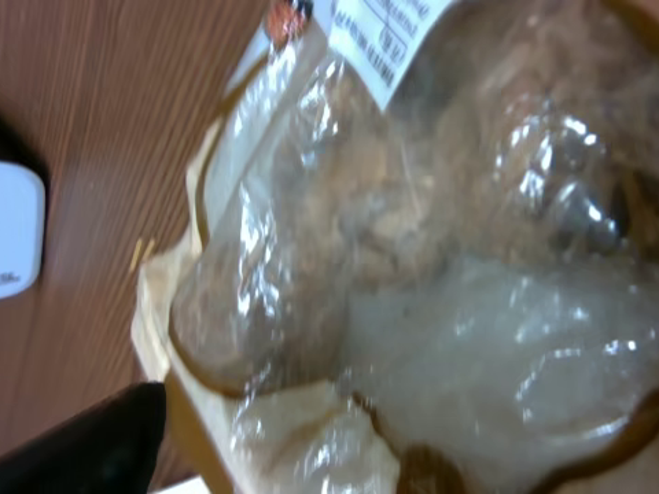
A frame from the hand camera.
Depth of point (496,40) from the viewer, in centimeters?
roughly 9.8 cm
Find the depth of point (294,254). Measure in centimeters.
roughly 14.1 cm
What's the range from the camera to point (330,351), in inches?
roughly 5.6 in
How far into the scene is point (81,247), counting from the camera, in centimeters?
roughly 23.8 cm
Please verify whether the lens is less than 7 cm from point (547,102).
no
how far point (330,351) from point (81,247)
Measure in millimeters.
roughly 162 mm
